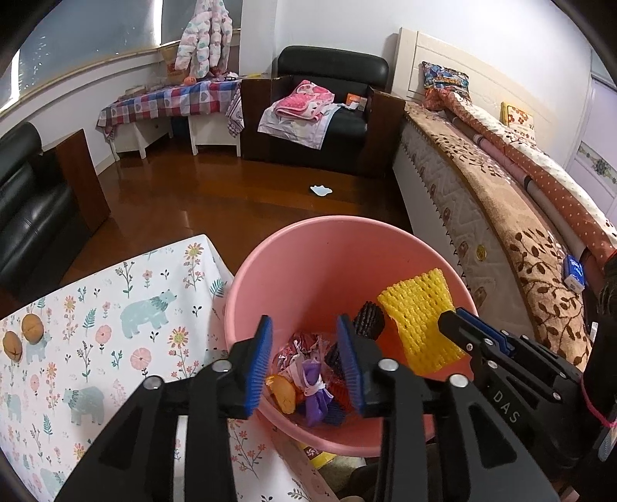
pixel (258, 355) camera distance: 87 mm
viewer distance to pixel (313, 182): 1269 mm
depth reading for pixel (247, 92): 1055 mm
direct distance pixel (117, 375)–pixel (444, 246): 785 mm
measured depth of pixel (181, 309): 195 mm
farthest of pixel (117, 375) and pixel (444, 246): Pixel (444, 246)
